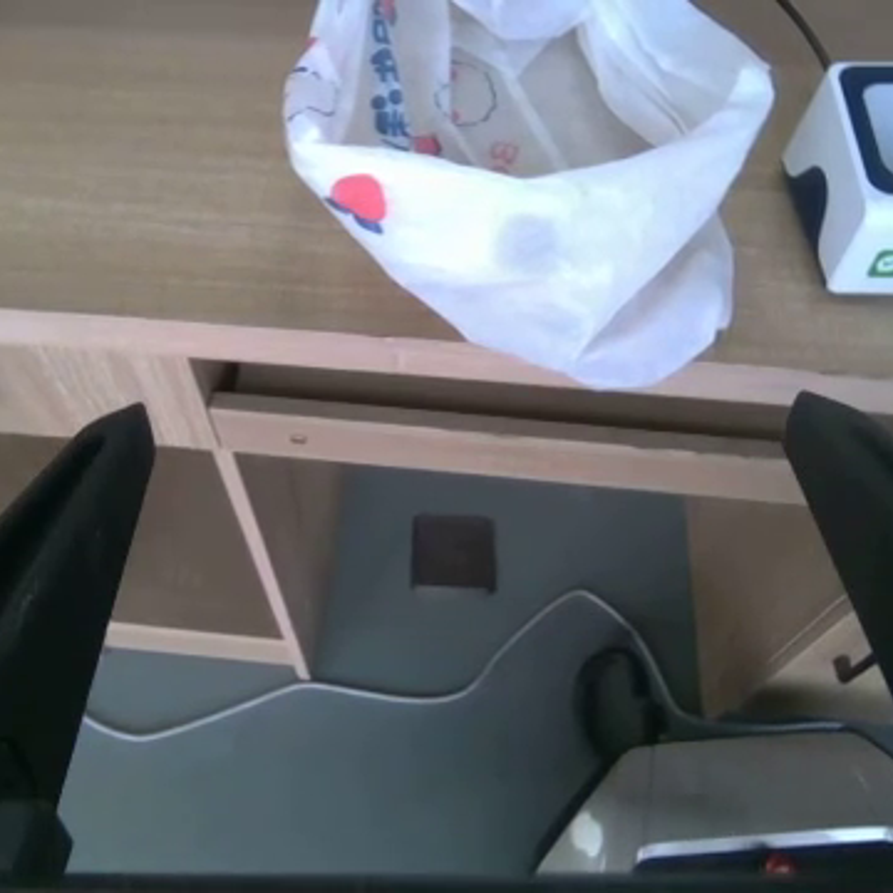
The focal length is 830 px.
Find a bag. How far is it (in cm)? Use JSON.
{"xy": [527, 150], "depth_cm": 51.2}
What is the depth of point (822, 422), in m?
0.126
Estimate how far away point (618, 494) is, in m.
1.211
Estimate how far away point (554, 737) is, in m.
1.020
